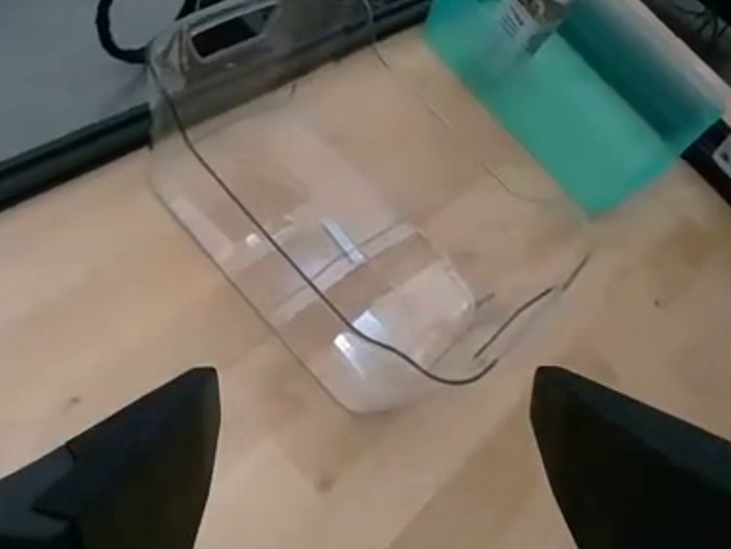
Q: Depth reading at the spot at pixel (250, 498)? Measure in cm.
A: 34.1
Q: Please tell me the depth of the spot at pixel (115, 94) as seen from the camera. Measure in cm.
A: 144.9
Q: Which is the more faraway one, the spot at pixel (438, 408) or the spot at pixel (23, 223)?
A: spot at pixel (438, 408)
